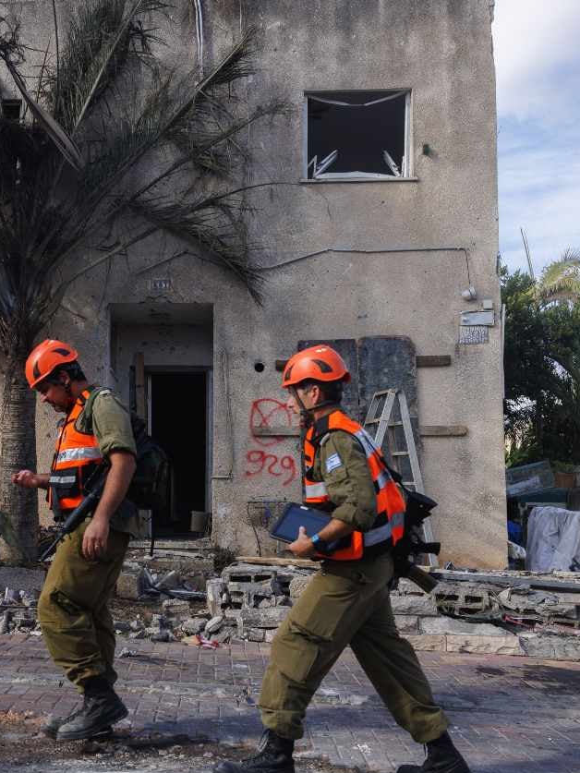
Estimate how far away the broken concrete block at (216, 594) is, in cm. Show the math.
Edges: (214, 577), (214, 616)
Physical size ~ 36.8 cm
Size in the image = 616 - 577 = 39 px
Focal length ~ 880 px
Distance from the camera = focal length * physical size / size in the image = 880 * 36.8 / 39 = 830.4 cm
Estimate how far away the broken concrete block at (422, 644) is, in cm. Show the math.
Edges: (404, 637), (445, 637)
Physical size ~ 35.0 cm
Size in the image = 445 - 404 = 41 px
Distance from the camera = focal length * physical size / size in the image = 880 * 35.0 / 41 = 751.2 cm
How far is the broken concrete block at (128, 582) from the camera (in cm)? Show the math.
Edges: (126, 564), (126, 599)
Physical size ~ 36.2 cm
Size in the image = 599 - 564 = 35 px
Distance from the camera = focal length * physical size / size in the image = 880 * 36.2 / 35 = 910.2 cm
